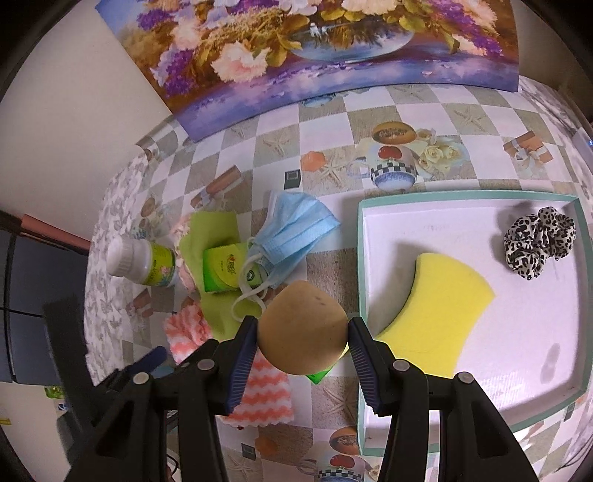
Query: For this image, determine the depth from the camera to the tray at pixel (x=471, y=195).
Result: 15.8 centimeters, roughly.
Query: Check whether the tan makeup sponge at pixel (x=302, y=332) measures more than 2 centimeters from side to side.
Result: Yep.
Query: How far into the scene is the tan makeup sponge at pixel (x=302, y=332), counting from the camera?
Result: Estimated at 10.4 centimeters.
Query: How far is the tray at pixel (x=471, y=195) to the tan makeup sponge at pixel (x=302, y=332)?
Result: Close to 18.8 centimeters.
